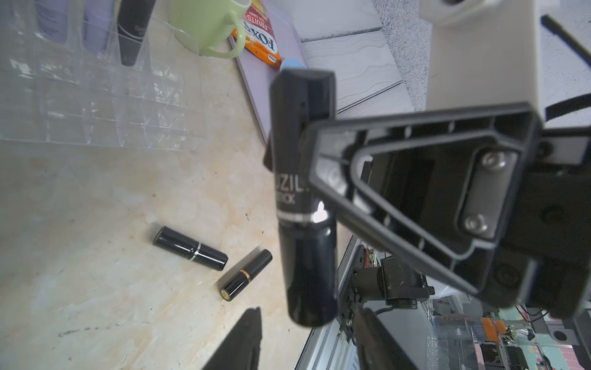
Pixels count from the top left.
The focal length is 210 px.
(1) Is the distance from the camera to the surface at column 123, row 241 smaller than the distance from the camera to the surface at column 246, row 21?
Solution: Yes.
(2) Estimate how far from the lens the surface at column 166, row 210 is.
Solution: About 0.226 m.
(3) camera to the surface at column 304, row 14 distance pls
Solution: About 0.560 m.
